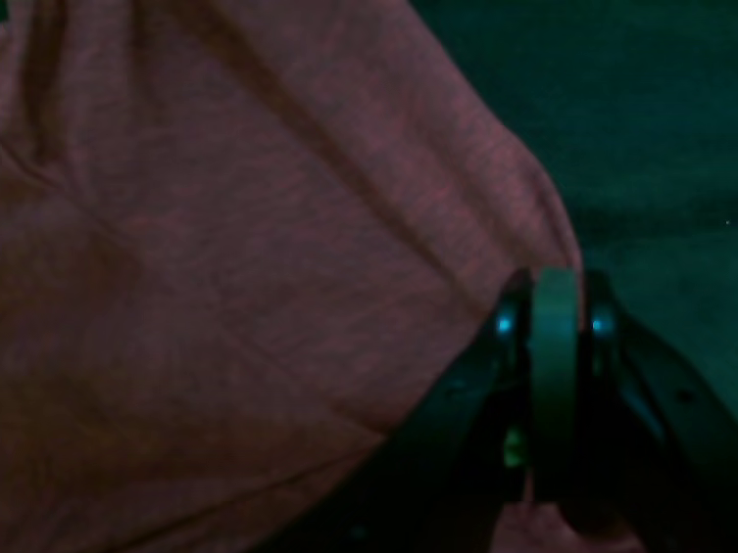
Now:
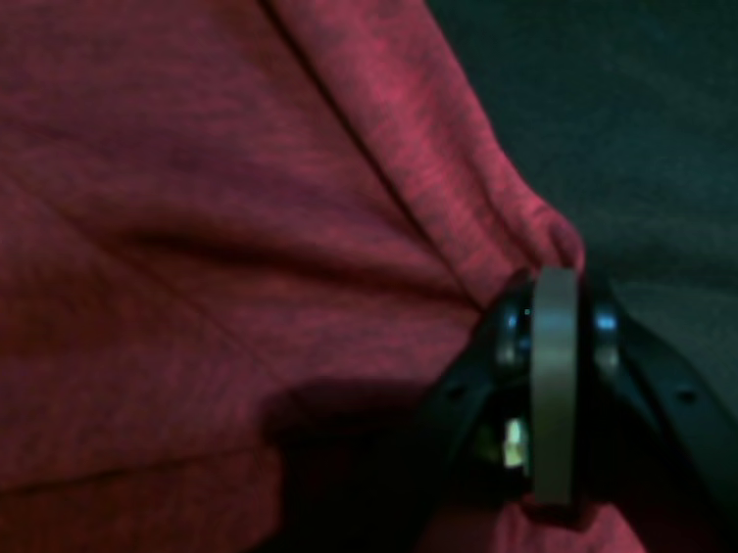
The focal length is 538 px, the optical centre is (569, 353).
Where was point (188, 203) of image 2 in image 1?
[295, 264]
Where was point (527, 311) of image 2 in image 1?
on the gripper
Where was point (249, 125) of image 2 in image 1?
[323, 191]
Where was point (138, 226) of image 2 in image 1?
[269, 289]
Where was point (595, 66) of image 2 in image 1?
[608, 32]
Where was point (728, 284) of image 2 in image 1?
out of view
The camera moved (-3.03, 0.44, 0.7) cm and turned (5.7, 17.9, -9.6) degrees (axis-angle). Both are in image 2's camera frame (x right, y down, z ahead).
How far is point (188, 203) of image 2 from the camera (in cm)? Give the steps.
Same point in image 1: (295, 264)
Lens distortion: small
With the camera's turn undone = (295, 264) rotated by (-5.7, -17.9, 9.6) degrees = (63, 233)
Disparity in x = 63 - 188 = -125 px
Pixels from centre = 63 - 569 = -506 px
Depth = (focal length × move right - pixels from centre × move ahead) / disparity = (538 × (-3.03) - (-506) × 0.7) / (-125) = (-1630.14 - (-354.2)) / (-125) = -1275.94 / (-125) = 10.2 cm
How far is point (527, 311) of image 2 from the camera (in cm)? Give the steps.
Same point in image 1: it moves with the camera, so can't triangulate
Estimated depth ≈ 10.1 cm
